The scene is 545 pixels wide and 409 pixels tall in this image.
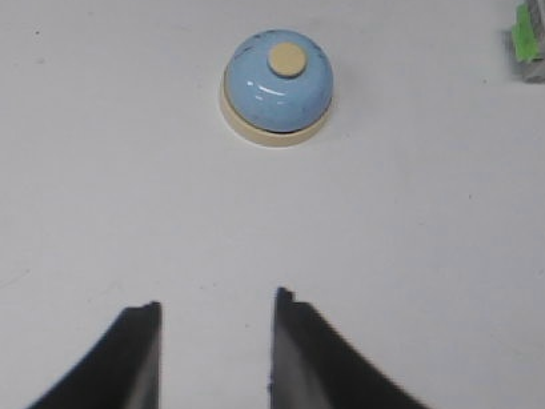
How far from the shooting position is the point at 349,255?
1.140 ft

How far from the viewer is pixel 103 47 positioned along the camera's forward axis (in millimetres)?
373

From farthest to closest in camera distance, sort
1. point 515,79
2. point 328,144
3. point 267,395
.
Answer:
point 515,79
point 328,144
point 267,395

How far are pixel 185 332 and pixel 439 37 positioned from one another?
23.3cm

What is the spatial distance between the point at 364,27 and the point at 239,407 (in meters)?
0.234

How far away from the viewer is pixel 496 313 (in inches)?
13.64

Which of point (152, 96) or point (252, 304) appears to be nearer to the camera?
point (252, 304)

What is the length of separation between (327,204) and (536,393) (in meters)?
0.136

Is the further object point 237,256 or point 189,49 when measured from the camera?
point 189,49

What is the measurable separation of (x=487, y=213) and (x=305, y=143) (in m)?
0.104

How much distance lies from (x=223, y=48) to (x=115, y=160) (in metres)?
0.095

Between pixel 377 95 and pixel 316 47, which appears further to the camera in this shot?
pixel 377 95

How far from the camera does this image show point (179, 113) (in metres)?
0.365

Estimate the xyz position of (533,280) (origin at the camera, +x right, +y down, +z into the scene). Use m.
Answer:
(0.135, 0.039, 0.356)

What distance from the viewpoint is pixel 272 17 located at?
15.63 inches

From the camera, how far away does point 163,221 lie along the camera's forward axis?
340 millimetres

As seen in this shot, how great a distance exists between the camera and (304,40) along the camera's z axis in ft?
1.150

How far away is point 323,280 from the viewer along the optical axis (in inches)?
13.40

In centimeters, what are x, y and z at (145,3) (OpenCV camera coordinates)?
(-7.6, -12.1, 38.8)

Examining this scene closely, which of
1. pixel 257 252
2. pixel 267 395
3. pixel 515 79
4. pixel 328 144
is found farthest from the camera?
pixel 515 79

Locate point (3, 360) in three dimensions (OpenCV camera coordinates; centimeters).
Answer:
(-12.8, 7.4, 30.3)

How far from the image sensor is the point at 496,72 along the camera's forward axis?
0.402 m

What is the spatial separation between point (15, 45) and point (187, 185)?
0.431 feet
